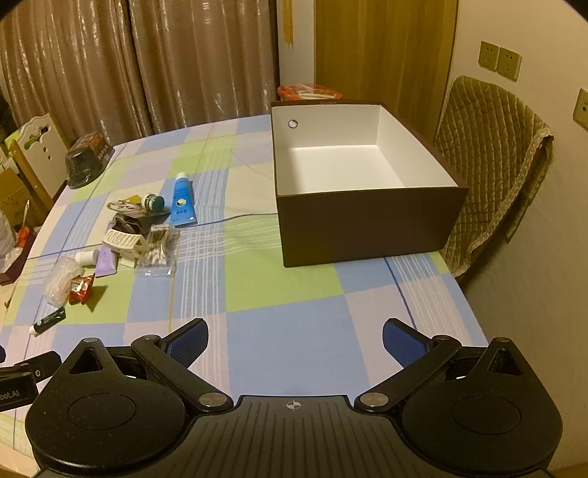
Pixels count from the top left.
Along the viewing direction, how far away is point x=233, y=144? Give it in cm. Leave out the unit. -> 60.5
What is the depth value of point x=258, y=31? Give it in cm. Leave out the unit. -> 109.1
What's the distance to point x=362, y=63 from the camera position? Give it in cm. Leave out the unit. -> 66.4
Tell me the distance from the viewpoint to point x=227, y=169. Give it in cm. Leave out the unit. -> 53.3
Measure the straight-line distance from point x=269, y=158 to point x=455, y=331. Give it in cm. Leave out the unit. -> 47.0
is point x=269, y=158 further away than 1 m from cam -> No
